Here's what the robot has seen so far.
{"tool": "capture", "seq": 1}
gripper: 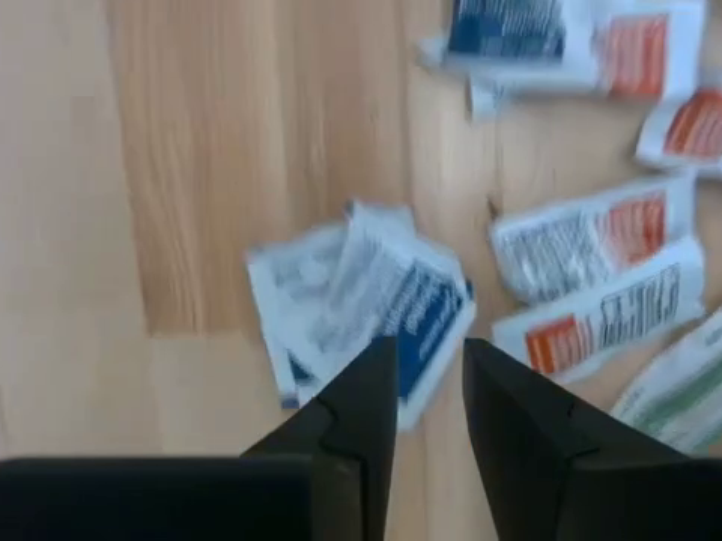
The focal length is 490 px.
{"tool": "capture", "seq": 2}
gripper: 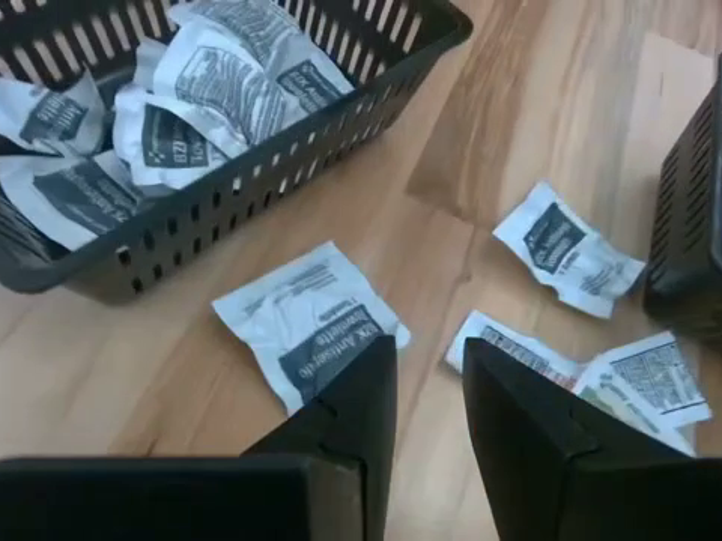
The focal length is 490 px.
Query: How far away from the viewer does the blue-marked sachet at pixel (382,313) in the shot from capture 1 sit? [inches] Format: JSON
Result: {"value_in": 5.4}
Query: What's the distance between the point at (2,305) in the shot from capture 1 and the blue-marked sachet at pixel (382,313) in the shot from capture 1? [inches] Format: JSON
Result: {"value_in": 4.3}
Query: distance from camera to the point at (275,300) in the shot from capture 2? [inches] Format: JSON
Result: {"value_in": 6.2}
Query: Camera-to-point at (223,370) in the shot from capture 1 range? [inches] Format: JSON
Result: {"value_in": 5.7}
